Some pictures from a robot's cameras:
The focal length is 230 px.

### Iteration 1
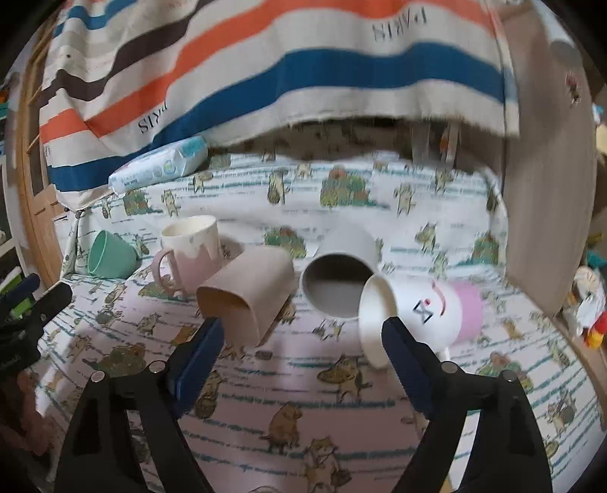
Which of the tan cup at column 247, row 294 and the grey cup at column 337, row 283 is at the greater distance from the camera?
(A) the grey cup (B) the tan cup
A
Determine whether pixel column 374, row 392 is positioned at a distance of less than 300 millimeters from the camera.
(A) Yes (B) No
A

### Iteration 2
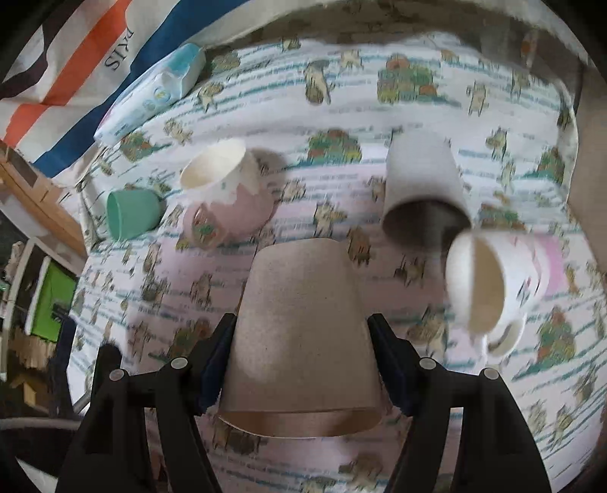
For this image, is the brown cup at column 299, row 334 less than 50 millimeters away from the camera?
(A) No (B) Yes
A
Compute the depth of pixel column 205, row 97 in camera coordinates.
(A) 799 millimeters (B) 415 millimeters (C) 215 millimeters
C
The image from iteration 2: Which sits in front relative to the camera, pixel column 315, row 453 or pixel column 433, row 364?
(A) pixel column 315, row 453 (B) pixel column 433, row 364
B
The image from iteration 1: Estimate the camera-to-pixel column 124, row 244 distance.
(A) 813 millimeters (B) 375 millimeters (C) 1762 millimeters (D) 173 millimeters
B
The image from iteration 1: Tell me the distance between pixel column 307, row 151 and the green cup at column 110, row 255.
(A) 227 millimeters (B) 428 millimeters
B
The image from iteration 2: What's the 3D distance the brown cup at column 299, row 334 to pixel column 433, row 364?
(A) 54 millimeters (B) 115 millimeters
A
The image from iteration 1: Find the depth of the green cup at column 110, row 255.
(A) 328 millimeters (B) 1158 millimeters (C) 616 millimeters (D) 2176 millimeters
A
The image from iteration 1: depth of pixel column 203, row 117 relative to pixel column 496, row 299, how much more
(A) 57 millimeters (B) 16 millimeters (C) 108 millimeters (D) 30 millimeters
C
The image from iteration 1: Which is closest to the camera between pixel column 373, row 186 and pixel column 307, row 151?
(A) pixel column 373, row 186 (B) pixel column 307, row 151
A
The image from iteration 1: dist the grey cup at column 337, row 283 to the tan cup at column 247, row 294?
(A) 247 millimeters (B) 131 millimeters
B
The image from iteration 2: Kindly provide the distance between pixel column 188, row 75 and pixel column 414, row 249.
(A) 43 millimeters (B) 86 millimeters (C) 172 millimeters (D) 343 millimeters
D
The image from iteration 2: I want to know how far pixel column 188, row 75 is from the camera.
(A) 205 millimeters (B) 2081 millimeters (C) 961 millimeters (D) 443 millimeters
A
